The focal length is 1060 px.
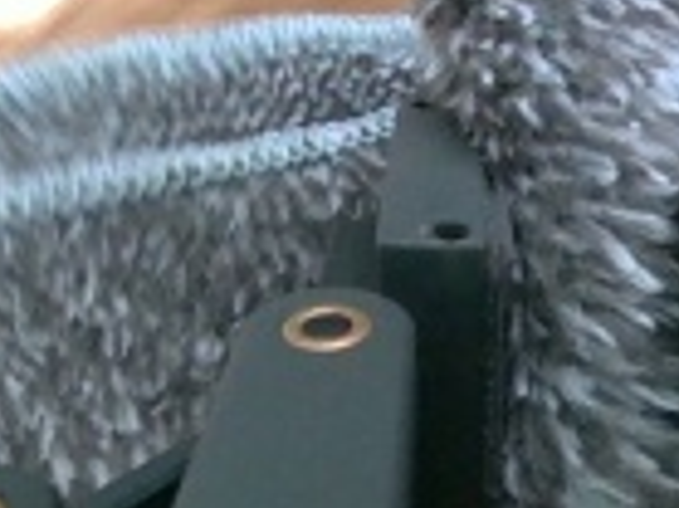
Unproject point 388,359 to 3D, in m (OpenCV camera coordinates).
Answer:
(0.004, 0.007, 0.073)

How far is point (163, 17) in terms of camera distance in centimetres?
33.0

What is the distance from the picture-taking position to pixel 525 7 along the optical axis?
9.3cm

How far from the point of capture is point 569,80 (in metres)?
0.091

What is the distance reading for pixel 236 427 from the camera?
0.067m

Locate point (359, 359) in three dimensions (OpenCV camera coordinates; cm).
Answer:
(0.2, 0.7, 7.3)

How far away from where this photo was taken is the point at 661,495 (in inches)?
3.28

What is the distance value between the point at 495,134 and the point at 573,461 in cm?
2.9

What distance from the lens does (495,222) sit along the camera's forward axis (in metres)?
0.088

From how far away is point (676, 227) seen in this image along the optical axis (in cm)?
8.8

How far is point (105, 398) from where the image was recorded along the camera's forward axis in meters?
0.130

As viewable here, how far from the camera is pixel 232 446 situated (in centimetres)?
6.5

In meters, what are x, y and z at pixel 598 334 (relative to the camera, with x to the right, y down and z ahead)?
(0.022, 0.007, 0.086)
